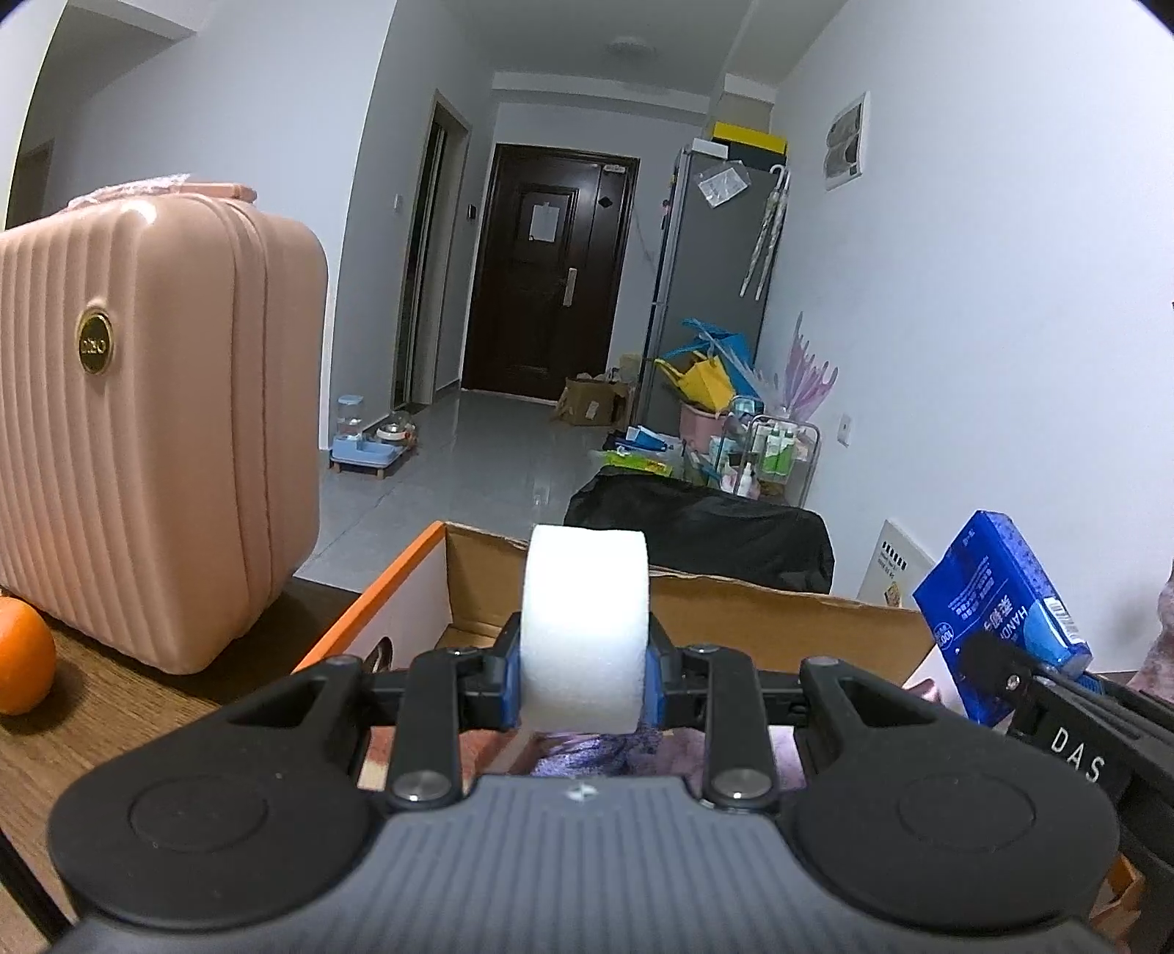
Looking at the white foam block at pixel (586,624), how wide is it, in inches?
1.2 inches or so.

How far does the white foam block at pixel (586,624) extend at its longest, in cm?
It measures roughly 5.1 centimetres.

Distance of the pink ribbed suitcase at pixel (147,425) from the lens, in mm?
The camera is 162 millimetres from the pink ribbed suitcase at pixel (147,425).

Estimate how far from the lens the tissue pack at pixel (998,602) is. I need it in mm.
That's 158 millimetres.

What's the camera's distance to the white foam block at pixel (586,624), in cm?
I'd say 12.4 centimetres.

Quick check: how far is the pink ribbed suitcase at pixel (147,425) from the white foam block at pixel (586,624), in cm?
Around 18.3 centimetres.

